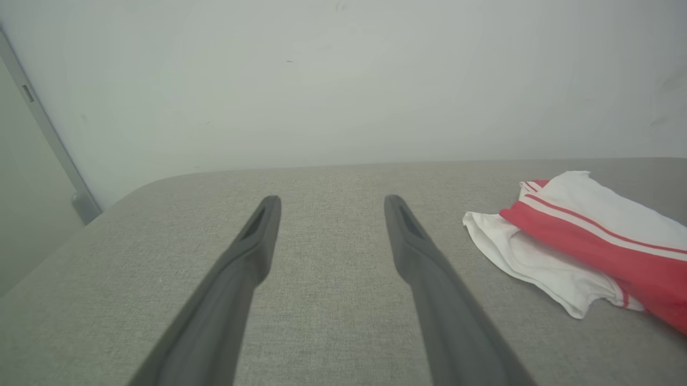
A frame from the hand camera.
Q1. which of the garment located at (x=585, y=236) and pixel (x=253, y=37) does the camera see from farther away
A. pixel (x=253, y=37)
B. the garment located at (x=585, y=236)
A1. A.

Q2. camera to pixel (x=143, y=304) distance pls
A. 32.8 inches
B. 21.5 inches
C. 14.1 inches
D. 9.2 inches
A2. D.

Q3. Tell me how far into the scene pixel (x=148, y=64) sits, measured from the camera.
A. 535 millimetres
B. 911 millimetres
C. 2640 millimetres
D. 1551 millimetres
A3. A.

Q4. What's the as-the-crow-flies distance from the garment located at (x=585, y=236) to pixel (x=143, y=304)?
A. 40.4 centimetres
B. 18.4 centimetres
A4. A.

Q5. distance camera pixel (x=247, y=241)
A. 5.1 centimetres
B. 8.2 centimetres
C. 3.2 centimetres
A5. B.

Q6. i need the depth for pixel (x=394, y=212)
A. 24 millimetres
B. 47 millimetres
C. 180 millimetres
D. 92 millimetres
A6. D.

